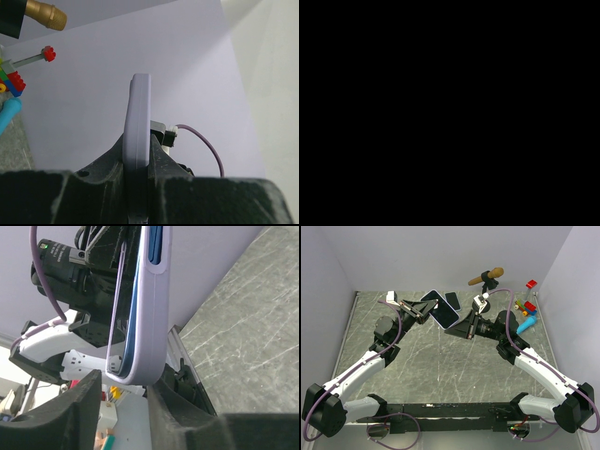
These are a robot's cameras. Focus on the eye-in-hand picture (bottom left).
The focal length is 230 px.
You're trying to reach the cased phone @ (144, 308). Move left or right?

right

